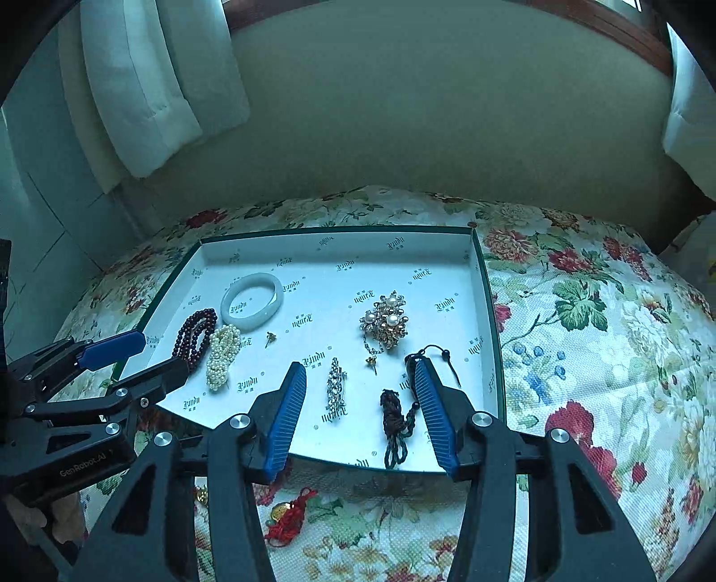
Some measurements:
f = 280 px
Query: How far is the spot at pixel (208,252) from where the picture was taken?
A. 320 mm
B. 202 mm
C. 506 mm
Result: A
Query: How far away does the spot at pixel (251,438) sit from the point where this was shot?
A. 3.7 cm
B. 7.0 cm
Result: B
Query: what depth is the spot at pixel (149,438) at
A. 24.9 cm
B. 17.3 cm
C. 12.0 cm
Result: B
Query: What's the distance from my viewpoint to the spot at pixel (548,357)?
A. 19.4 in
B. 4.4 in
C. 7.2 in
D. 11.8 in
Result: C
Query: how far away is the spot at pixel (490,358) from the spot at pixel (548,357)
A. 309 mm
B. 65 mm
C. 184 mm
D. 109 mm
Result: B
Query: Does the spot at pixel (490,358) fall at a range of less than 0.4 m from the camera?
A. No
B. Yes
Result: B
